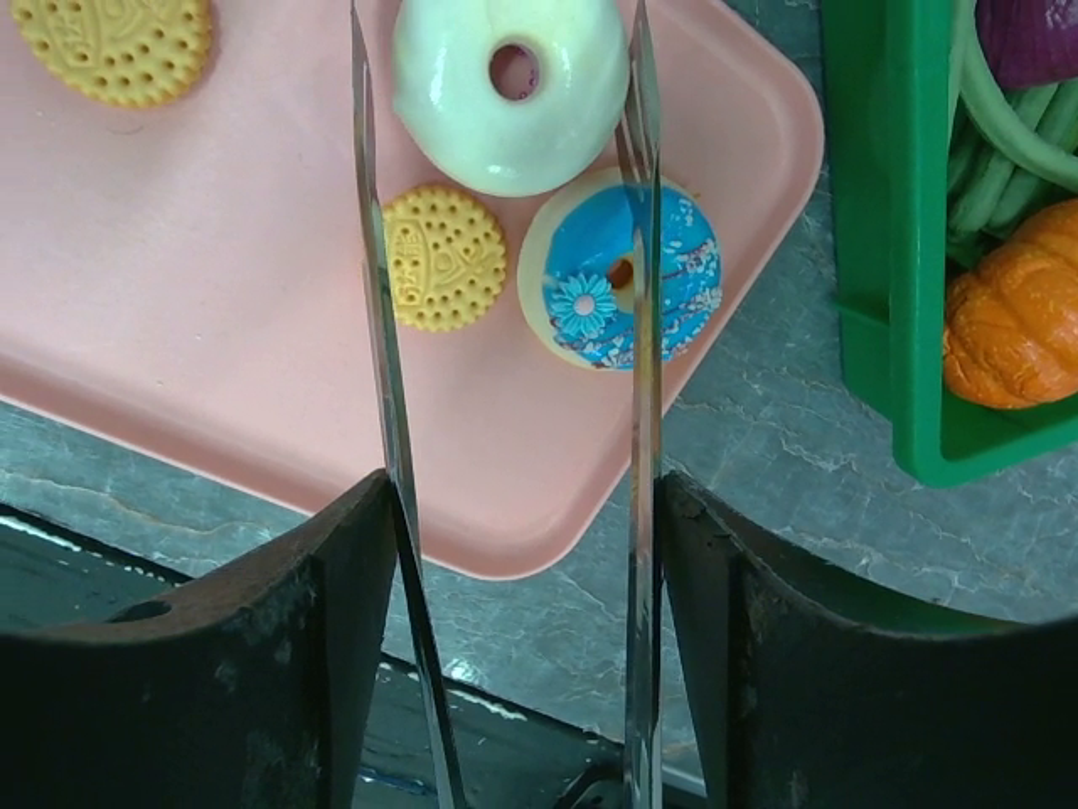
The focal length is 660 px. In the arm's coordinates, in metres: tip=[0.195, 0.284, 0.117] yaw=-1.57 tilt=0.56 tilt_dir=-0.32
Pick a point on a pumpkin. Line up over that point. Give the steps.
Pumpkin: pixel (1013, 310)
Where the gripper would land: (474, 358)
Offset right in the picture ≈ 0.166 m
Offset up in the picture ≈ 0.024 m
Picture right, in the arm's axes = (cos(yaw), sin(yaw)) = (cos(-1.57), sin(-1.57)) = (0.001, -1.000)
Picture up, in the arm's axes = (-sin(yaw), cos(yaw)) = (1.000, 0.001)
Move = offset right × picture right + offset up × picture up = 0.166 × (0.001, -1.000) + 0.024 × (1.000, 0.001) = (0.024, -0.166) m
Goal = tip + move = (0.195, 0.284) + (0.024, -0.166) = (0.219, 0.118) m
Length of the move = √(0.024² + (-0.166)²) = 0.168 m
Lined up to begin with (within 0.02 m)? 0.168 ≥ 0.02, so no
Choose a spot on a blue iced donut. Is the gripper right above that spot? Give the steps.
Blue iced donut: pixel (575, 268)
Where the gripper would land: (474, 358)
Offset right in the picture ≈ 0.030 m
Offset up in the picture ≈ 0.037 m
Picture right, in the arm's axes = (cos(yaw), sin(yaw)) = (cos(-1.57), sin(-1.57)) = (0.001, -1.000)
Picture up, in the arm's axes = (-sin(yaw), cos(yaw)) = (1.000, 0.001)
Move = offset right × picture right + offset up × picture up = 0.030 × (0.001, -1.000) + 0.037 × (1.000, 0.001) = (0.037, -0.030) m
Goal = tip + move = (0.195, 0.284) + (0.037, -0.030) = (0.232, 0.254) m
Length of the move = √(0.037² + (-0.030)²) = 0.048 m
Lined up (within 0.02 m)? 0.048 ≥ 0.02, so no
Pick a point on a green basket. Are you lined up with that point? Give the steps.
Green basket: pixel (885, 46)
Where the gripper would land: (474, 358)
Offset right in the picture ≈ 0.122 m
Offset up in the picture ≈ 0.101 m
Picture right, in the arm's axes = (cos(yaw), sin(yaw)) = (cos(-1.57), sin(-1.57)) = (0.001, -1.000)
Picture up, in the arm's axes = (-sin(yaw), cos(yaw)) = (1.000, 0.001)
Move = offset right × picture right + offset up × picture up = 0.122 × (0.001, -1.000) + 0.101 × (1.000, 0.001) = (0.101, -0.122) m
Goal = tip + move = (0.195, 0.284) + (0.101, -0.122) = (0.296, 0.162) m
Length of the move = √(0.101² + (-0.122)²) = 0.158 m
Lined up (within 0.02 m)? 0.158 ≥ 0.02, so no
